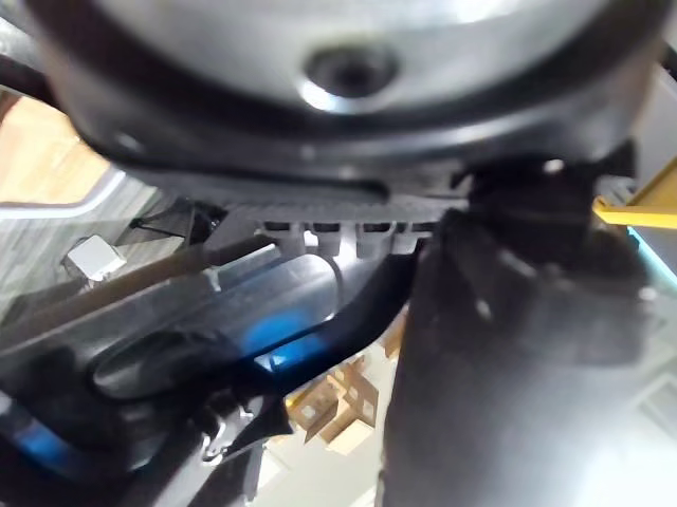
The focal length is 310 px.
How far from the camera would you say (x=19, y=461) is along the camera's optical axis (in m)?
0.136

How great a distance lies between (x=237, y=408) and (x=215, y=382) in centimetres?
2.0

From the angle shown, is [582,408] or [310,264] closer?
[582,408]

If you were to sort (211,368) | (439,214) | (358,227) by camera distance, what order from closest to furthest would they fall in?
(439,214)
(358,227)
(211,368)

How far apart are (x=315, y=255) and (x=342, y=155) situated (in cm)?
11.6

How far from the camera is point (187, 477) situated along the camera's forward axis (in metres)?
0.151

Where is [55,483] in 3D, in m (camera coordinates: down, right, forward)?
(0.094, -0.137, 0.141)

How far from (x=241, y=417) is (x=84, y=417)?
75 millimetres

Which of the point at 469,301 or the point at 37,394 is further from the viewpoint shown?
the point at 37,394

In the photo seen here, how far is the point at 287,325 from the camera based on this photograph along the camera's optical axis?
195mm

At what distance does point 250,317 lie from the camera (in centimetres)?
18.5

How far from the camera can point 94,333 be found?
0.143m

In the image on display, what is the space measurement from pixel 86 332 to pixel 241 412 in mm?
91

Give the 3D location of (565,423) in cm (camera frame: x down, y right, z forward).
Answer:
(2.2, 3.1, 4.8)

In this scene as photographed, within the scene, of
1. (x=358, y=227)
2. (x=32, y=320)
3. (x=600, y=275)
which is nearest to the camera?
(x=600, y=275)

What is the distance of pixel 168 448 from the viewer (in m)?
0.153

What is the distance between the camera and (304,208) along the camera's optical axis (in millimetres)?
73

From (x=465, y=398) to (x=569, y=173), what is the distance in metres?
0.040

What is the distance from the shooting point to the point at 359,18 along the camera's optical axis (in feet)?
0.123

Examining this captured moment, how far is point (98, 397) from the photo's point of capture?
0.158m

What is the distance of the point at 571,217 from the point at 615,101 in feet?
0.052

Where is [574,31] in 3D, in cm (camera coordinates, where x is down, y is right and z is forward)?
(-2.9, 2.6, 3.7)
